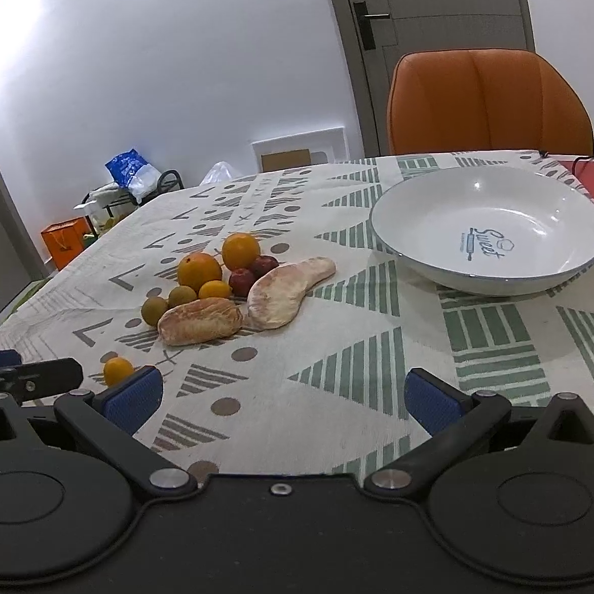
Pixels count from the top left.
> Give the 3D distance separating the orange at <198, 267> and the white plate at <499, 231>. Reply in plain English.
It's about 11 inches.
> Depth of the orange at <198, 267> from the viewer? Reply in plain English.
Around 13 inches.
